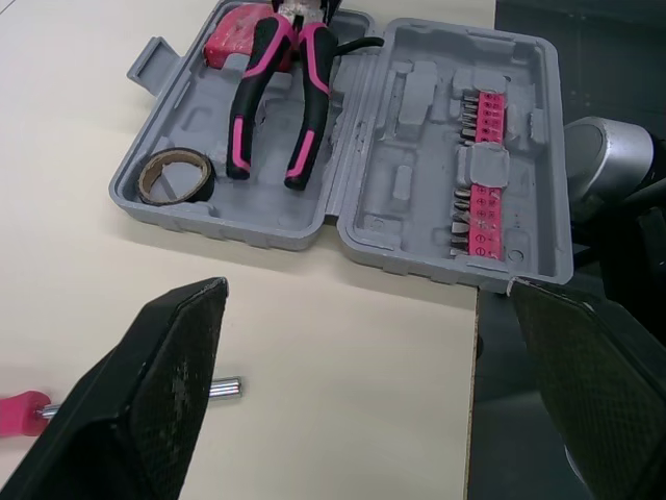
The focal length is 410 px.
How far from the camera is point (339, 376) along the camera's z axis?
195 mm

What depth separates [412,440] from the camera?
183 mm

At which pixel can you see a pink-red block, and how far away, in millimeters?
[228, 41], 280 millimeters

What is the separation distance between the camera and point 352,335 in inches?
8.03

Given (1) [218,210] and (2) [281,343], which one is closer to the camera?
(2) [281,343]

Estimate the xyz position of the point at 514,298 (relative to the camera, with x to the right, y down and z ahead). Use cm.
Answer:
(4.4, 1.1, 10.0)

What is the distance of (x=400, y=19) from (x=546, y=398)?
0.287 metres

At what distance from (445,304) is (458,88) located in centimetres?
14.6

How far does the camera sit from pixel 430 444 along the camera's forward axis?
18.3 centimetres

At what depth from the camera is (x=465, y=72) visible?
27.3 centimetres

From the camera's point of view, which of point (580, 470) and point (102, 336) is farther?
point (102, 336)

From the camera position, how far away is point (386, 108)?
25.5cm

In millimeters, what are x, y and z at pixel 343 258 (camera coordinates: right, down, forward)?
(4, 4, 224)

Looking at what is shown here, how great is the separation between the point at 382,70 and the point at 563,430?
244 mm

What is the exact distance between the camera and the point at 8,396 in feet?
0.607

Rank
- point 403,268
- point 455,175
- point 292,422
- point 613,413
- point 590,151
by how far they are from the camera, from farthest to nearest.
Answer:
1. point 590,151
2. point 455,175
3. point 403,268
4. point 292,422
5. point 613,413

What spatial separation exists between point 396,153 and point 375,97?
1.56 inches

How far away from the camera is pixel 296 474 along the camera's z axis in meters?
0.175
